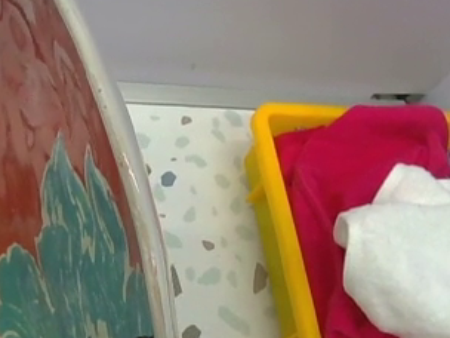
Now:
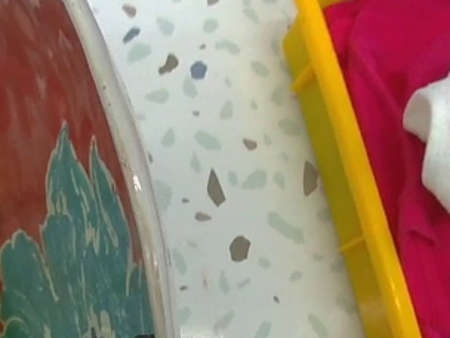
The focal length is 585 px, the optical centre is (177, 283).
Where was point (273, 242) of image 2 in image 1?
[221, 332]
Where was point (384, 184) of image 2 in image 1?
[316, 289]
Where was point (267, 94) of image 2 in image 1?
[226, 203]
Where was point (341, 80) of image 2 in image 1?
[285, 198]
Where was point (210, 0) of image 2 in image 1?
[184, 121]
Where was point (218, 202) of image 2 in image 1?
[175, 294]
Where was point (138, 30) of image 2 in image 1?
hidden
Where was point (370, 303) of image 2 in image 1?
out of view
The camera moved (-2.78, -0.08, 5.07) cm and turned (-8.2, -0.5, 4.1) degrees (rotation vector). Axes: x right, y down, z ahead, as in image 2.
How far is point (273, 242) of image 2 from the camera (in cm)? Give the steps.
Match in image 1: (221, 332)
Lens distortion: small
With the camera's turn undone = (221, 332) rotated by (8.2, 0.5, -4.1) degrees = (226, 245)
Disparity in x = 226 - 273 = -47 px
Pixels from centre = 226 - 177 = 49 px
Depth = (focal length · move right - pixels from centre · move ahead) / disparity = (585 · (-2.78) - 49 · 5.07) / (-47) = (-1626.3 - 248.43) / (-47) = -1874.73 / (-47) = 39.9 cm
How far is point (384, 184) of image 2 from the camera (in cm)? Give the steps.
Match in image 1: (316, 289)
Lens distortion: small
With the camera's turn undone = (316, 289) rotated by (8.2, 0.5, -4.1) degrees = (320, 194)
Disparity in x = 320 - 384 = -64 px
Pixels from centre = 320 - 177 = 143 px
Depth = (focal length · move right - pixels from centre · move ahead) / disparity = (585 · (-2.78) - 143 · 5.07) / (-64) = (-1626.3 - 725.01) / (-64) = -2351.31 / (-64) = 36.7 cm
